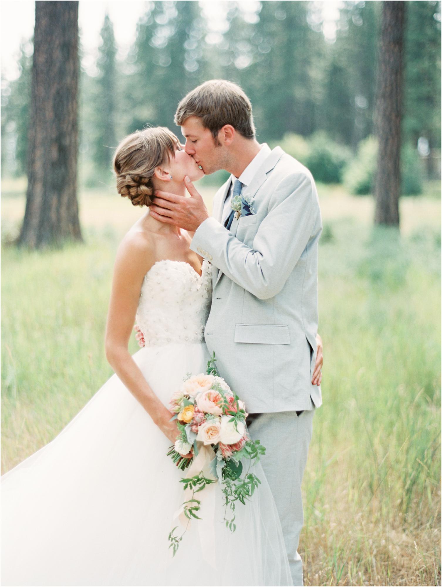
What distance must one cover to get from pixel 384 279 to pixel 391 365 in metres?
3.33

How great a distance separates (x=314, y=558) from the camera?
3094mm

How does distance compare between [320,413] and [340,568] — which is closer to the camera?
[340,568]

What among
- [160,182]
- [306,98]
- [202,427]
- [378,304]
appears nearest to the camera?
[202,427]

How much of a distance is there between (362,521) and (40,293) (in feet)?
14.8

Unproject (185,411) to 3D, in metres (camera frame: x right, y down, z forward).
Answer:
(-0.15, 0.49, 2.16)

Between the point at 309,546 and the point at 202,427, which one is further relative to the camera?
the point at 309,546

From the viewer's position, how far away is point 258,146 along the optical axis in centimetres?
273

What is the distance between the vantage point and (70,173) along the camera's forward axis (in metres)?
8.07

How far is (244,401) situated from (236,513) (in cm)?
50

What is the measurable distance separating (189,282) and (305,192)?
0.70 m

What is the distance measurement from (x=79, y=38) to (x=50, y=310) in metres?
4.51

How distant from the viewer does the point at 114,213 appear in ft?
47.0

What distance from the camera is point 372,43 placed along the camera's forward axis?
3719 cm

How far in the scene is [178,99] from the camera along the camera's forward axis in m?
42.7

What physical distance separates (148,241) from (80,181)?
1330 inches

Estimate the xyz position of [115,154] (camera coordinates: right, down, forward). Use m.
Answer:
(-0.53, -0.70, 2.59)

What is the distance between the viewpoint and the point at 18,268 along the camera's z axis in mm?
7070

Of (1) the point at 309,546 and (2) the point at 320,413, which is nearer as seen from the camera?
(1) the point at 309,546

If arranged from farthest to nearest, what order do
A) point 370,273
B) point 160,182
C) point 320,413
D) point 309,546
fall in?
point 370,273, point 320,413, point 309,546, point 160,182

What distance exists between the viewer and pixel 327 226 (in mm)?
12109

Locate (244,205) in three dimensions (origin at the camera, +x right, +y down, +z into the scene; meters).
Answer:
(0.11, -0.42, 2.46)

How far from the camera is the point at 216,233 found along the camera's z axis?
7.67 ft
